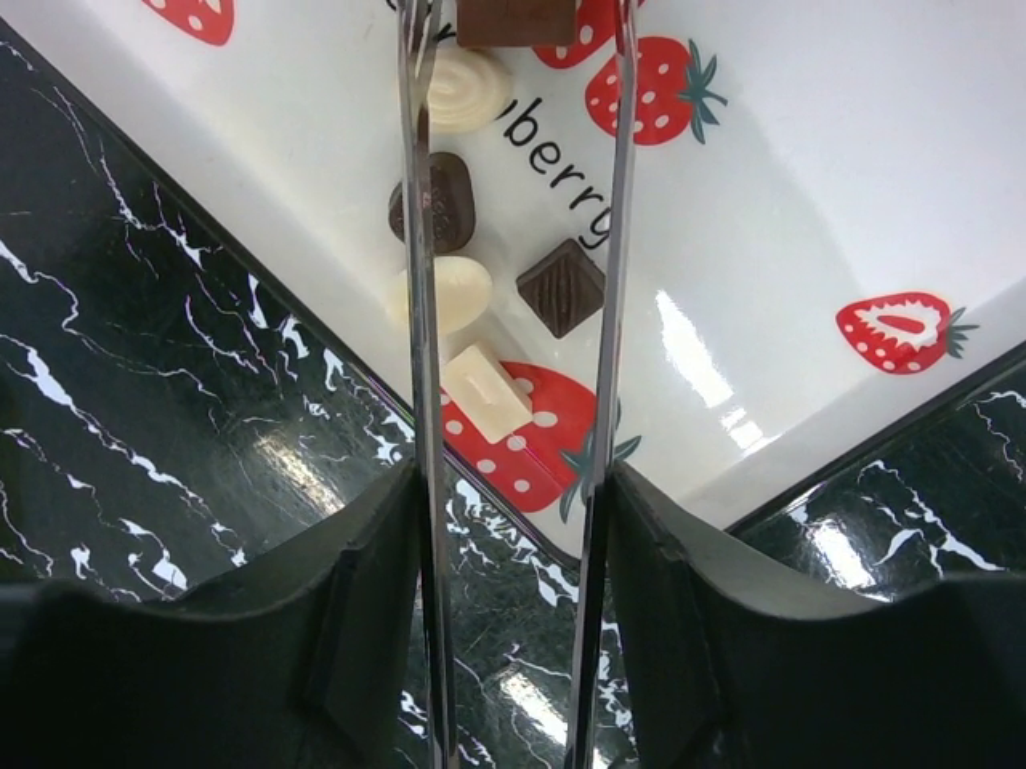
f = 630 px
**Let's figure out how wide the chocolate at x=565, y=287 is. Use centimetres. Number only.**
2.6

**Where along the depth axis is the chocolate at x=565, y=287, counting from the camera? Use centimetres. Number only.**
21.9

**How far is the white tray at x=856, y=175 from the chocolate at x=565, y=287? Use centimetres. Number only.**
10.2

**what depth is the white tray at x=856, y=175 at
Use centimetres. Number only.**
20.4

